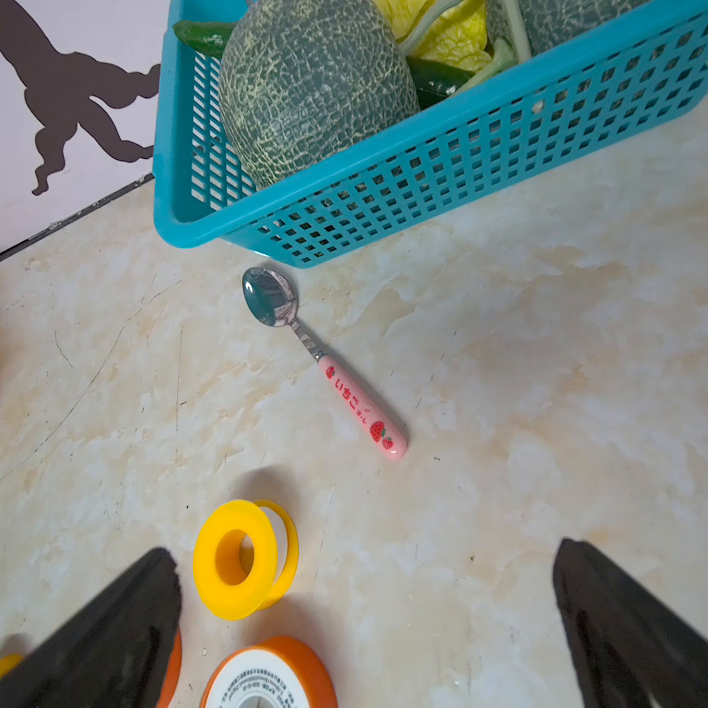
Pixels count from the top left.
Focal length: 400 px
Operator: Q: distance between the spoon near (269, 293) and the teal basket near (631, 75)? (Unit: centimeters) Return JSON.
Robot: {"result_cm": 24.0}
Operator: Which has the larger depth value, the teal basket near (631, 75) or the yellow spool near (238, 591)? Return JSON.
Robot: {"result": "yellow spool"}
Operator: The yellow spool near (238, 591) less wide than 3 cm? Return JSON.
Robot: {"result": false}
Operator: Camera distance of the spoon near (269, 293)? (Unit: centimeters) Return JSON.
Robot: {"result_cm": 29.3}
